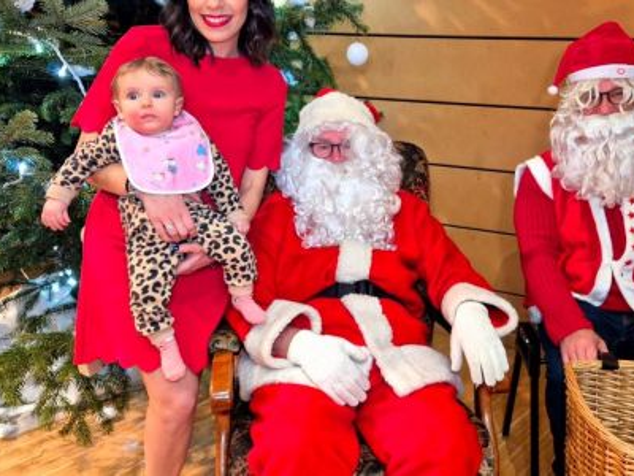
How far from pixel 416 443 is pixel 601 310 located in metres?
0.88

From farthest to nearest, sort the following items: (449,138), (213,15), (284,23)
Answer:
1. (449,138)
2. (284,23)
3. (213,15)

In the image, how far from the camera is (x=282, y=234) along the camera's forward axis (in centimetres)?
210

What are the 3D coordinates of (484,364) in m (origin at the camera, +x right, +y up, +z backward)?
(0.43, -0.32, -1.69)

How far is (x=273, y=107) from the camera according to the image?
6.47 feet

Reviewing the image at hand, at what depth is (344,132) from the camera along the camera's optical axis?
2125 mm

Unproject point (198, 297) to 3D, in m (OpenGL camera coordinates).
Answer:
(-0.32, -0.16, -1.85)

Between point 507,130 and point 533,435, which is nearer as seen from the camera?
point 533,435

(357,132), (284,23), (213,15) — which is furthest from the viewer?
(284,23)

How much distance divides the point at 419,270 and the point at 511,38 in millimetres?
1377

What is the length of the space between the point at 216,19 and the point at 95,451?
1.68 m

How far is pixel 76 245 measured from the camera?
2.43 m

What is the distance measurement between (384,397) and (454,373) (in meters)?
0.21

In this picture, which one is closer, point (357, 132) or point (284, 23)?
point (357, 132)

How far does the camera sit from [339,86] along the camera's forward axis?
3462 mm

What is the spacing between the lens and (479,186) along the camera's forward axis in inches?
125

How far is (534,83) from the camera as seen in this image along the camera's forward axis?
2.90 metres

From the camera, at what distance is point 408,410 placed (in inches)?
67.0

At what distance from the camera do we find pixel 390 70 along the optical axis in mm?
3275

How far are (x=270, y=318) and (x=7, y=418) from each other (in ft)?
5.01

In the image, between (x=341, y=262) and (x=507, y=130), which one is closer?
(x=341, y=262)

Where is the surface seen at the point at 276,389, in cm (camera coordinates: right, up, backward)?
(-10, -39, -176)

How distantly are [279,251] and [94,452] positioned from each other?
45.3 inches
